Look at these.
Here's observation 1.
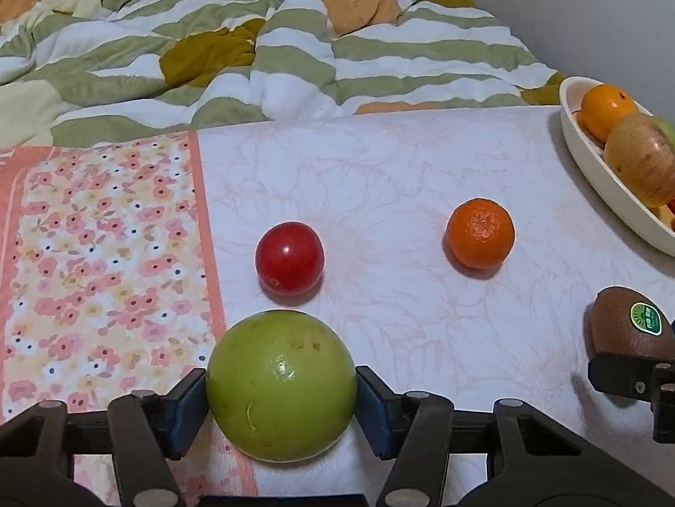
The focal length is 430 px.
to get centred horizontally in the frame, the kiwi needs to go left.
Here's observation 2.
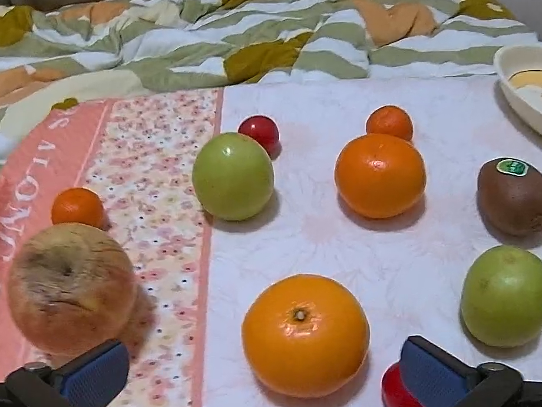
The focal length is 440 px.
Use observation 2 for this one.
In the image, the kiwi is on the right.
